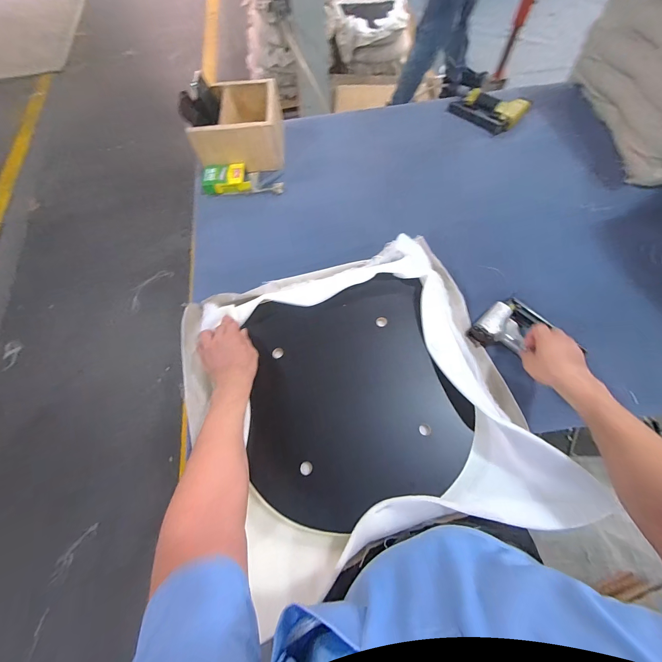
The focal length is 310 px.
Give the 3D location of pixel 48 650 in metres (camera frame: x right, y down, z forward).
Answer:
(-1.055, 1.191, 1.147)

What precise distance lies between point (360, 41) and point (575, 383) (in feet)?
7.259

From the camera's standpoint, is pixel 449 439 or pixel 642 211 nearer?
pixel 449 439

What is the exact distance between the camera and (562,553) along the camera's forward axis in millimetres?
1021

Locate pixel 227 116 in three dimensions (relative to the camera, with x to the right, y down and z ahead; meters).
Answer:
(-0.293, -0.610, 0.874)

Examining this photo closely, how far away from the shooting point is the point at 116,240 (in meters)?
2.045

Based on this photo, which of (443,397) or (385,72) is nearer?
(443,397)

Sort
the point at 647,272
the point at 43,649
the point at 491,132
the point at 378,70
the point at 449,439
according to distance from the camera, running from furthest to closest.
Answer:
the point at 378,70 → the point at 43,649 → the point at 491,132 → the point at 647,272 → the point at 449,439

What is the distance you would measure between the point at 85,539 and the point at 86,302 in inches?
50.52

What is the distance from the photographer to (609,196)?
79.4cm

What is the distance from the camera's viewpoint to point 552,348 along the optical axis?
1.721 feet

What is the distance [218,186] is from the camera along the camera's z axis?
2.749 feet

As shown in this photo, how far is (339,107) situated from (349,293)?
5.089 ft

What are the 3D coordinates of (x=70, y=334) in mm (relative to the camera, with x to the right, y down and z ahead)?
(-1447, 19, 1710)

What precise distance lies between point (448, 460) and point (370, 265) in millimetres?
414

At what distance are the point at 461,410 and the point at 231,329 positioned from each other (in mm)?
447

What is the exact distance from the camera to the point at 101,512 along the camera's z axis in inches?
53.72

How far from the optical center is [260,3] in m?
1.643

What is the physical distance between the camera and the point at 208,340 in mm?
576

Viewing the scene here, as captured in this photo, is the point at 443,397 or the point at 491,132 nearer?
the point at 443,397

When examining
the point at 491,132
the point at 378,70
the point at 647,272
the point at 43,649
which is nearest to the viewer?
the point at 647,272

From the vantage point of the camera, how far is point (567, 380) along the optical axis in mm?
481

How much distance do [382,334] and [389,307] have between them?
6.1cm
